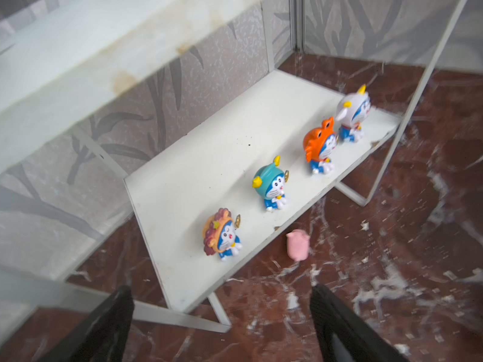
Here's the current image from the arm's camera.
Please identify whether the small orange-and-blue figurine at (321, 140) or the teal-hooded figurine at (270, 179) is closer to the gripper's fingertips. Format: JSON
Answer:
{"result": "teal-hooded figurine"}
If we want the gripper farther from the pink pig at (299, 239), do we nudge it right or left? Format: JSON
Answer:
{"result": "left"}
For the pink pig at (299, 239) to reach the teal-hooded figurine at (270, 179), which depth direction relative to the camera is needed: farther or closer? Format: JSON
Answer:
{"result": "closer"}
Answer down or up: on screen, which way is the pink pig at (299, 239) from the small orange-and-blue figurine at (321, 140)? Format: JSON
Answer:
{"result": "down"}
